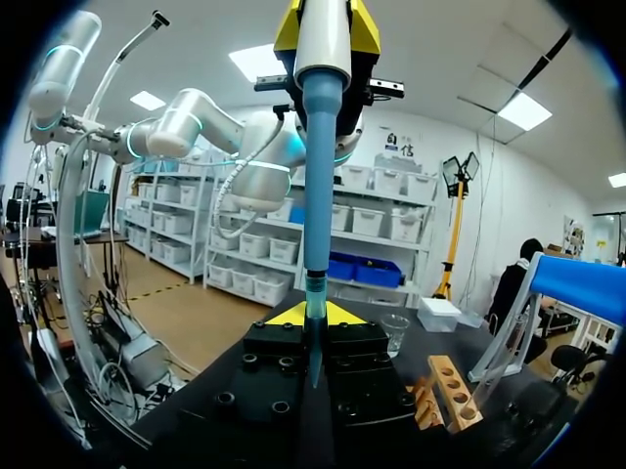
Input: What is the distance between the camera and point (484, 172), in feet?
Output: 6.5
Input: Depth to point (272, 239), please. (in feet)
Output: 6.6
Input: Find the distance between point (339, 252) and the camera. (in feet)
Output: 7.8
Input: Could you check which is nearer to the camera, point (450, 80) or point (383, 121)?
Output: point (450, 80)
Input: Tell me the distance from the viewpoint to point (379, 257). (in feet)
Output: 7.5
